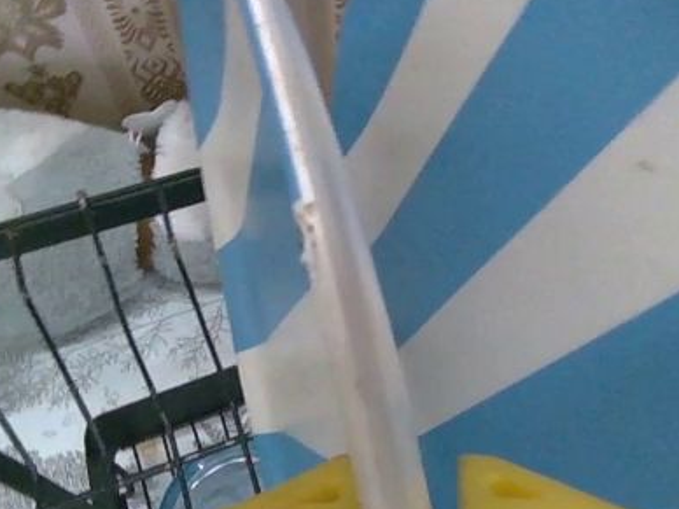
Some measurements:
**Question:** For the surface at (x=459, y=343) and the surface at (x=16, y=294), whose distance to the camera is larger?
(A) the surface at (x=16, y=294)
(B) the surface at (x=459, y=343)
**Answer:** (A) the surface at (x=16, y=294)

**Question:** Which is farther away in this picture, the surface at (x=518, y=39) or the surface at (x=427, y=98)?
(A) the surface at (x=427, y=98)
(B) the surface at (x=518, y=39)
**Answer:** (A) the surface at (x=427, y=98)

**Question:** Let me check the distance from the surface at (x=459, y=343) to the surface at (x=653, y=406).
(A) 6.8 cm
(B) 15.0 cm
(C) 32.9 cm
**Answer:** (A) 6.8 cm

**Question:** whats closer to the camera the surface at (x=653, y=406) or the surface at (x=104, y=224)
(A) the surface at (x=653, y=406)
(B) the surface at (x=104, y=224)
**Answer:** (A) the surface at (x=653, y=406)

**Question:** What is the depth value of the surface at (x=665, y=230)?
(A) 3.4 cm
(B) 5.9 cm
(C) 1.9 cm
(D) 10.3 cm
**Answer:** (D) 10.3 cm

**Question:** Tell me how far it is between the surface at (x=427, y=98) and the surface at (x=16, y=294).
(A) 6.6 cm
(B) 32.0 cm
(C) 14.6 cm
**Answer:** (B) 32.0 cm

